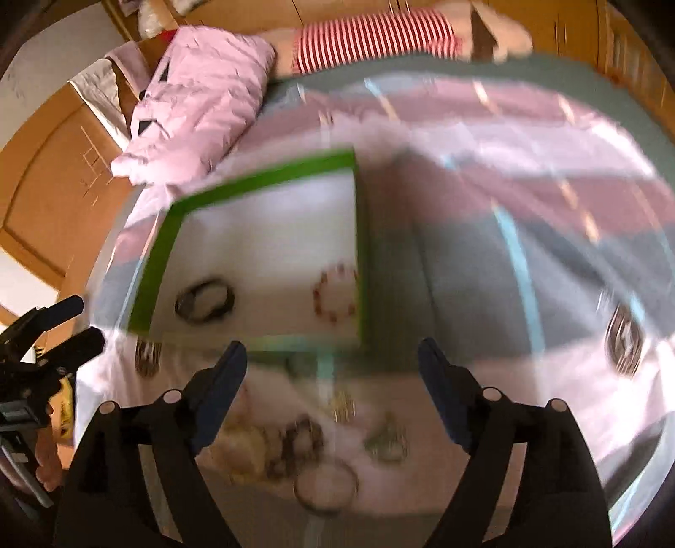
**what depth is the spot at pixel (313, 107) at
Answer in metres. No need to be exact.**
0.47m

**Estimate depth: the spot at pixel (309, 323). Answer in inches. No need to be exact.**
10in

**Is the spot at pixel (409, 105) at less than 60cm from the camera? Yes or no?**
yes

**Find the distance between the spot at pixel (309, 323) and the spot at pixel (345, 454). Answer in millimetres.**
130mm

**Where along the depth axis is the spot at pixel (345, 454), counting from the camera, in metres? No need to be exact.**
0.18m

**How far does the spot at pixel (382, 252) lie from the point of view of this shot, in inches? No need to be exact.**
11in

